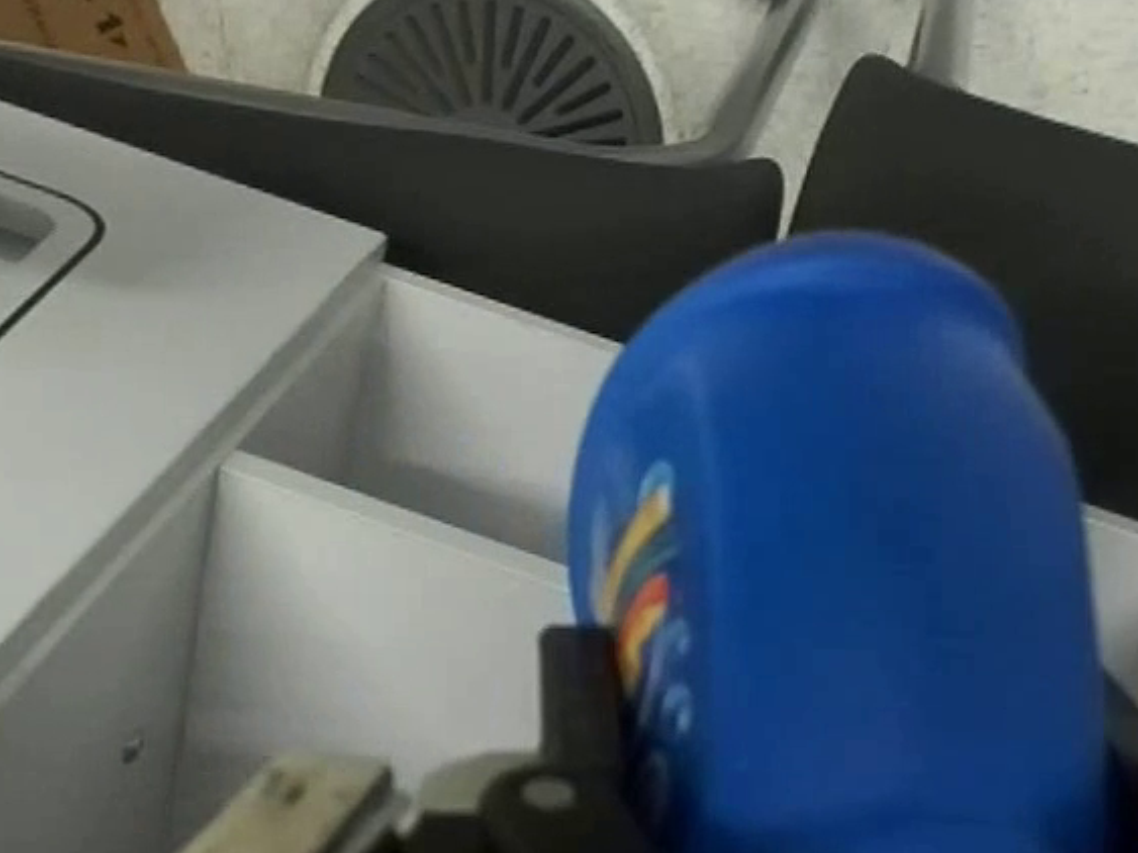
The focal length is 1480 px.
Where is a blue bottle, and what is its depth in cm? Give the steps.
Location: (827, 508)
Endpoints: (621, 671), (1090, 614)
Size in pixels = sqrt((1090 - 621)^2 + (671 - 614)^2) = 472 px
Real size ≈ 4.6 cm
Depth = focal length * real size / size in pixels = 1480 * 4.6 / 472 = 14.4 cm
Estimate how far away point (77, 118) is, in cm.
49.3
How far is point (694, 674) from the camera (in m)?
0.140
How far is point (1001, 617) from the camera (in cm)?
13.8
